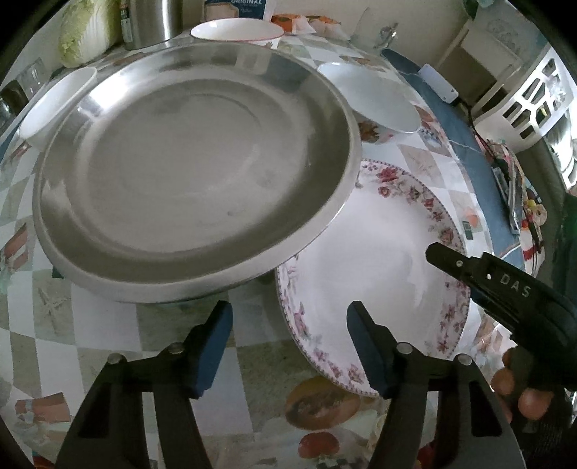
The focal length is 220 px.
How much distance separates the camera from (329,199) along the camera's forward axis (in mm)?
104

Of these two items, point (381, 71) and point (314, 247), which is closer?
point (314, 247)

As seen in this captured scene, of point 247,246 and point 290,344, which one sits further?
point 290,344

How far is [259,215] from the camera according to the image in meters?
0.128

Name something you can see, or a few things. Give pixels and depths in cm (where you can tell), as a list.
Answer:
- white rack [534, 100]
- large steel plate [194, 162]: 13.4 cm

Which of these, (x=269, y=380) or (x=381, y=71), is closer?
(x=269, y=380)

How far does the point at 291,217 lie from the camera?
117mm

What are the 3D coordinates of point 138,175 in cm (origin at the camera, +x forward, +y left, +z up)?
(12.1, 10.0, 4.1)

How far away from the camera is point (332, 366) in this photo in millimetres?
113

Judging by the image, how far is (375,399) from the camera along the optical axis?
12.0cm

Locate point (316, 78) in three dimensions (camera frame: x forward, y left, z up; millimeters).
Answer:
(148, -22, 129)

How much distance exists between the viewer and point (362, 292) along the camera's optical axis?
15.1 centimetres

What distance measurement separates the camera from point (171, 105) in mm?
147

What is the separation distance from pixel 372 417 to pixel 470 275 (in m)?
0.123

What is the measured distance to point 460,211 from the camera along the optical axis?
222 millimetres

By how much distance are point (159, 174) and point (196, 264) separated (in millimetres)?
73

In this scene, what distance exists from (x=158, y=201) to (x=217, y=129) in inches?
2.74
